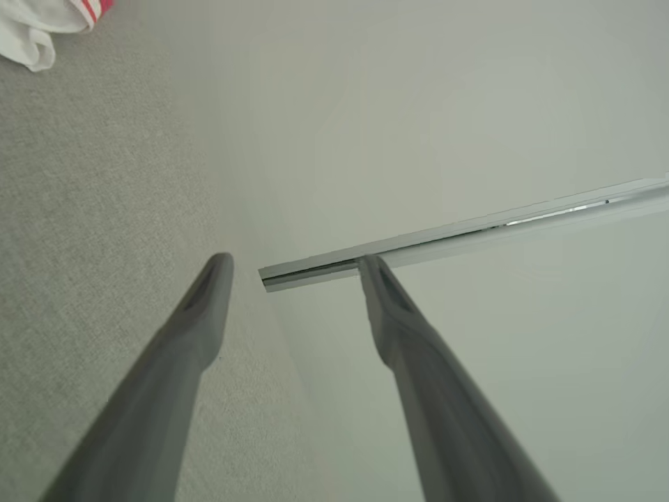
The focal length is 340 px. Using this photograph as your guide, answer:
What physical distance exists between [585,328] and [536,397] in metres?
0.228

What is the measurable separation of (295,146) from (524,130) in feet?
1.418

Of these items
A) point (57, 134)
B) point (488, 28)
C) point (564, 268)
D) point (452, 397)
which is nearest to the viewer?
point (452, 397)

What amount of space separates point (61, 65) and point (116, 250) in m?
0.119

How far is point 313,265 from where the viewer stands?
785mm

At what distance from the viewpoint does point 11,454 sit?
0.410 feet

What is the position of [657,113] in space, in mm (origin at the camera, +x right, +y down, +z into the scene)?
(591, -250, 633)

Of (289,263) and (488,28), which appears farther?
(289,263)

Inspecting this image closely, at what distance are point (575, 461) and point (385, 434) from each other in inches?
21.70

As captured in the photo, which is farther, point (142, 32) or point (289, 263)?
point (289, 263)

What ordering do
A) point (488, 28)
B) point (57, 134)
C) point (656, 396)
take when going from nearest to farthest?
point (57, 134) → point (488, 28) → point (656, 396)

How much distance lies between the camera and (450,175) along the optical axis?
0.693m

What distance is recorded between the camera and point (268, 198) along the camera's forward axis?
713mm

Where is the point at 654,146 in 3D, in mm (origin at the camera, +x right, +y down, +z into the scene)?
(602, -198, 657)

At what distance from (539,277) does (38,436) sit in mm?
868

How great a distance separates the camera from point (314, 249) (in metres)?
0.765

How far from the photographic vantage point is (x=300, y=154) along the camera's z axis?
67.3 cm

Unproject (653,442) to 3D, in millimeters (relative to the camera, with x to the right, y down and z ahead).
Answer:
(880, 529, 968)

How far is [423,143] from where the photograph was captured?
26.22 inches

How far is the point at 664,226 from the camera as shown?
72.5 cm

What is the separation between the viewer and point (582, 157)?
67.2cm

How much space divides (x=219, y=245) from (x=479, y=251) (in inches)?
23.83

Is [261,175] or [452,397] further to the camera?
[261,175]
